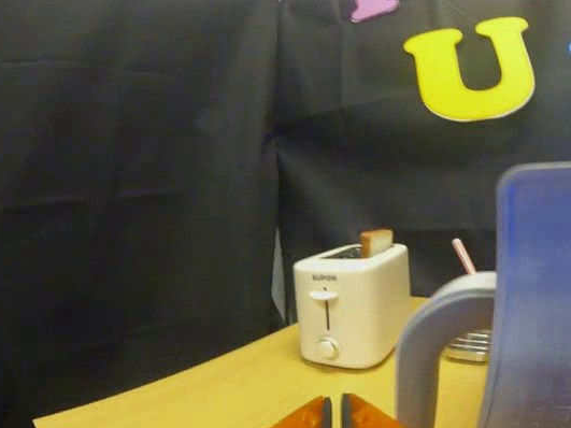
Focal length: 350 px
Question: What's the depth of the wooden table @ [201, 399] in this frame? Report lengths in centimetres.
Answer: roughly 36.0 centimetres

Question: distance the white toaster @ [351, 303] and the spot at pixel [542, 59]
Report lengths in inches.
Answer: roughly 27.6 inches

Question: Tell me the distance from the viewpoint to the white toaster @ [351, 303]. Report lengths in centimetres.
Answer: roughly 40.4 centimetres

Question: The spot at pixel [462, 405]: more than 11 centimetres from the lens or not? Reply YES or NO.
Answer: YES

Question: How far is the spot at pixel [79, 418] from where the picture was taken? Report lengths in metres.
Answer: roughly 0.299 metres

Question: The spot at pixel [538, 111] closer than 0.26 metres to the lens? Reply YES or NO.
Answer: NO

